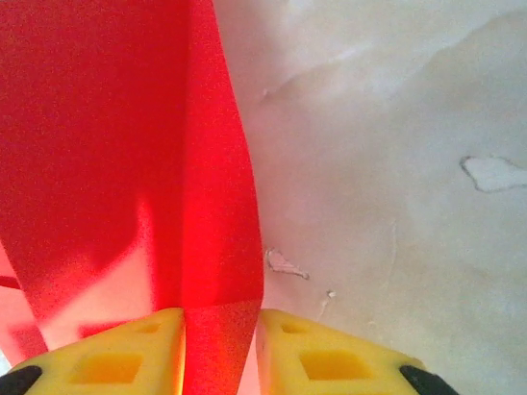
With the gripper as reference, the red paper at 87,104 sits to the left.
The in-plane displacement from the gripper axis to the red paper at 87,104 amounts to 3.4 cm left and 4.9 cm up.
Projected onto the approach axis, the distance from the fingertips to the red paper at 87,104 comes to 2.8 cm.
